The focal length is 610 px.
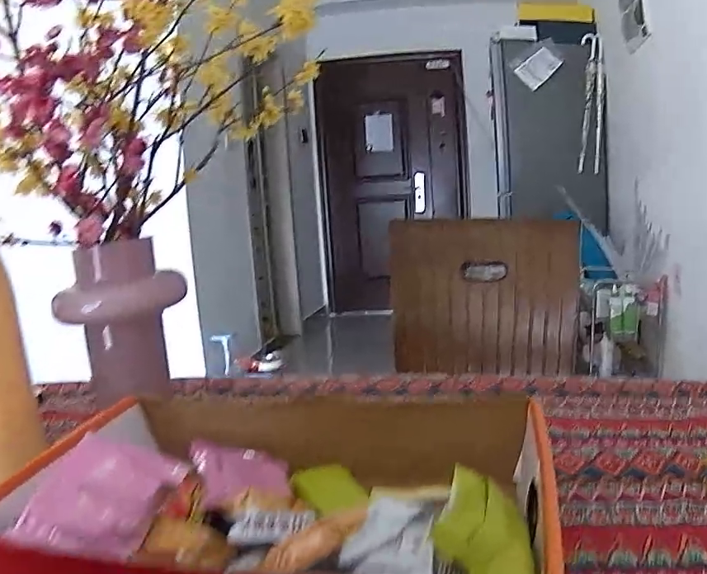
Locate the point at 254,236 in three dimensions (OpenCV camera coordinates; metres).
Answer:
(-0.600, -0.323, 3.741)

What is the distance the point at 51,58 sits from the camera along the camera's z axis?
48.5 cm

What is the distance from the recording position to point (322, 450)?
45.8cm

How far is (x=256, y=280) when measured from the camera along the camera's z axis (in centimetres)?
366.5

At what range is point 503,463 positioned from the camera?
16.79 inches

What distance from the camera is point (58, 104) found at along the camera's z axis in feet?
1.631

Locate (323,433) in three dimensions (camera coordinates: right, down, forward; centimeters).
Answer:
(-2.3, 11.0, 45.5)

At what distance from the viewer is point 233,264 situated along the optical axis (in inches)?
131.96

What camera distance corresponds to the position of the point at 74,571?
0.822 ft

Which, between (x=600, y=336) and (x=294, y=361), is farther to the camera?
(x=294, y=361)

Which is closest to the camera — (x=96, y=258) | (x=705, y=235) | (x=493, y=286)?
(x=96, y=258)

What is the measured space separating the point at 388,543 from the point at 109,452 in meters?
0.164

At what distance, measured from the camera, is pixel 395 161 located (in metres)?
4.808

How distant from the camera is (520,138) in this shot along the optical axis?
298.2cm

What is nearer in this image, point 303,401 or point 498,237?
point 303,401

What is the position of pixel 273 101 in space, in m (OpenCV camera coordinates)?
(-0.100, -0.242, 0.758)

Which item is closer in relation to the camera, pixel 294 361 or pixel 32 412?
pixel 32 412

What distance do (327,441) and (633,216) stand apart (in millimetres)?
2275

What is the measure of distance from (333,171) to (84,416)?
4331mm

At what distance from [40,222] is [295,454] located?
9.243 ft

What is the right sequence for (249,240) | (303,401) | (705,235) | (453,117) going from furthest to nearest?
(453,117) → (249,240) → (705,235) → (303,401)

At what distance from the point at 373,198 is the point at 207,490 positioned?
458.4 cm

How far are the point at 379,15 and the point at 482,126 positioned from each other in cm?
117.9
